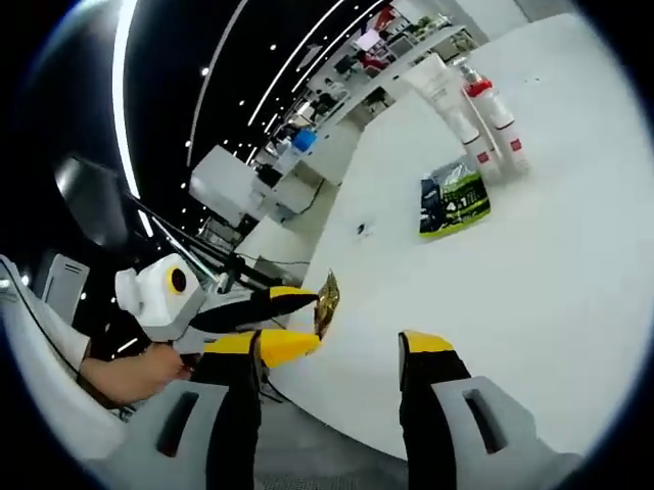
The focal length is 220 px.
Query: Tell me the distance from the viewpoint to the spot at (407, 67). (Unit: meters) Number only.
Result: 1.53
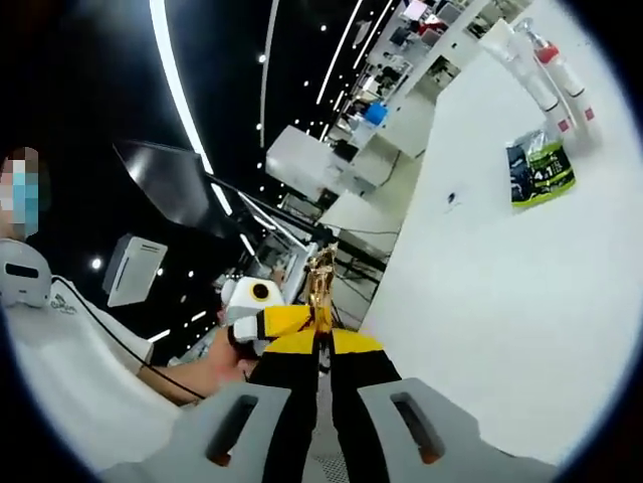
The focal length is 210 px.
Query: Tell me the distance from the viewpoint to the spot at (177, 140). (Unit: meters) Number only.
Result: 2.05
